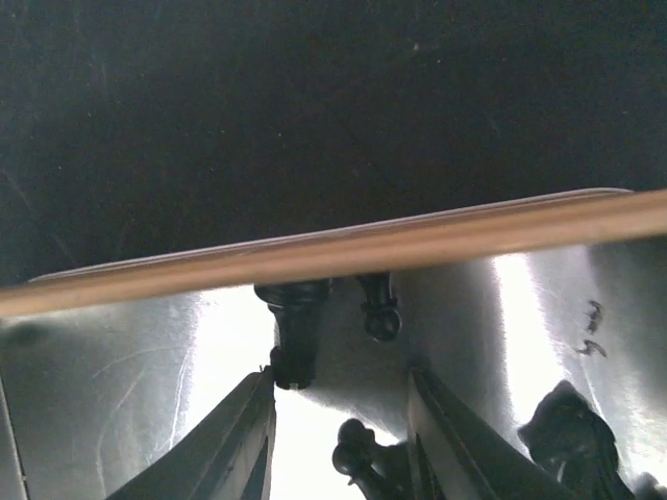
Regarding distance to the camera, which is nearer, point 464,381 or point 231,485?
point 231,485

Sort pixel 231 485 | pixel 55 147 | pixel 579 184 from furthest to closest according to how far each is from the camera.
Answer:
pixel 55 147 → pixel 579 184 → pixel 231 485

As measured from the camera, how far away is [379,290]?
92 millimetres

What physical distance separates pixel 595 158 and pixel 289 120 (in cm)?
7.1

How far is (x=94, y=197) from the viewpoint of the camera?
111mm

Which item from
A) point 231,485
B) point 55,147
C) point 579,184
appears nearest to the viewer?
point 231,485

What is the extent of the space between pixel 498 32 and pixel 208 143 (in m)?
0.074

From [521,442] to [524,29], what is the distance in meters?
0.095

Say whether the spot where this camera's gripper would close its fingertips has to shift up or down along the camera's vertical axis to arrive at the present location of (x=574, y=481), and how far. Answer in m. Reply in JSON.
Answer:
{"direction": "down", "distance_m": 0.017}

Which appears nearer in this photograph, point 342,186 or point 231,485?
point 231,485

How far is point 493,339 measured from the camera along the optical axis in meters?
0.095

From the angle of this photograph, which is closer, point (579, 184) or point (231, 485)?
point (231, 485)

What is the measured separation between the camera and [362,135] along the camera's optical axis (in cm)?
9.8

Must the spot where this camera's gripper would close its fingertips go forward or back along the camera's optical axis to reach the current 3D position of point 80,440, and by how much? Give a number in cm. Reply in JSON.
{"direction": "forward", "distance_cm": 2.2}

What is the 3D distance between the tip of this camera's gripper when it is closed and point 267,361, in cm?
2.2

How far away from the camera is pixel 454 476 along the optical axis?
6.1 centimetres

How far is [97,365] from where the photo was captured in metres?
0.114

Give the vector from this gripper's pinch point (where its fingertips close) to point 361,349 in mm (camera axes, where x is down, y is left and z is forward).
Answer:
(-9, -5, 5)

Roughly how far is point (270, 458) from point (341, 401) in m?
0.022

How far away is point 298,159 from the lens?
0.101 metres

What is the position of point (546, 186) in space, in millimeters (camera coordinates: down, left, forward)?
(-15, -50, 92)

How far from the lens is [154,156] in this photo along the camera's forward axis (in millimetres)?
107

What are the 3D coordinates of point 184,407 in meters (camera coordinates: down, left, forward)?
(0.043, 0.039, 0.111)

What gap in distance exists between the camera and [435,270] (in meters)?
0.096

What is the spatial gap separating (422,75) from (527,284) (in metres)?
0.054

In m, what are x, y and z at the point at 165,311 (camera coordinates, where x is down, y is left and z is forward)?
(0.016, 0.044, 0.109)

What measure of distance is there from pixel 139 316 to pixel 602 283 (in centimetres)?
11.4
